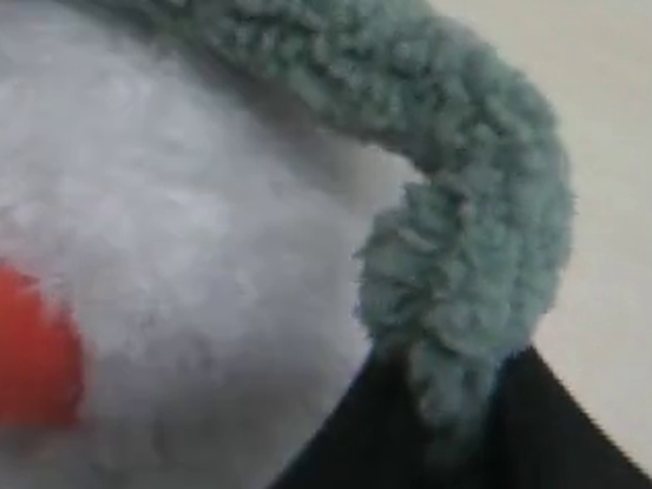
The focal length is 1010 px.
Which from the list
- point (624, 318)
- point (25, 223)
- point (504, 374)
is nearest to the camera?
point (504, 374)

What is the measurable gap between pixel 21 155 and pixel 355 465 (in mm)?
70

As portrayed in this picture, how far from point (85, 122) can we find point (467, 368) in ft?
0.198

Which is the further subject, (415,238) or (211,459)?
(211,459)

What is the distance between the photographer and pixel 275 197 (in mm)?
138

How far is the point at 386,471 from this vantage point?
0.086 m

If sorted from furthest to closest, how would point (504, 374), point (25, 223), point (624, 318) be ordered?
point (624, 318), point (25, 223), point (504, 374)

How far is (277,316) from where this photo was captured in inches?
5.50

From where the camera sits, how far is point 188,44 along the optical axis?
0.439 feet

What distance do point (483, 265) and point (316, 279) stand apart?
34mm

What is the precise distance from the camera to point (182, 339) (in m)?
0.138

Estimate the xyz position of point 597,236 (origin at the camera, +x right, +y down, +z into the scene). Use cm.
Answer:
(10.3, -0.3, 38.1)

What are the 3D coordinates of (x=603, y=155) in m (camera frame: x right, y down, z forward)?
(0.107, -0.034, 0.385)

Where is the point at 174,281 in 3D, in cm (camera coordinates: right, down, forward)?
(-2.0, 0.5, 13.6)

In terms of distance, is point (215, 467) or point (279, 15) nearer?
point (279, 15)

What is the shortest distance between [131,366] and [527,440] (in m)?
0.065

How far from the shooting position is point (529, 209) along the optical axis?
114 millimetres

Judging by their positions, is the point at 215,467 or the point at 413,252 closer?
the point at 413,252

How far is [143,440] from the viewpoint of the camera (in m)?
0.146

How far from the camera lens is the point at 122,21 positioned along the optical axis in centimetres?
13.4

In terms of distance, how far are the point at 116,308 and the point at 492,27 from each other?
0.876ft

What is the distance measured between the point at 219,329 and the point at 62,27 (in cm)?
4.4

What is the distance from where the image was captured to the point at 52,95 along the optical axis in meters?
0.135
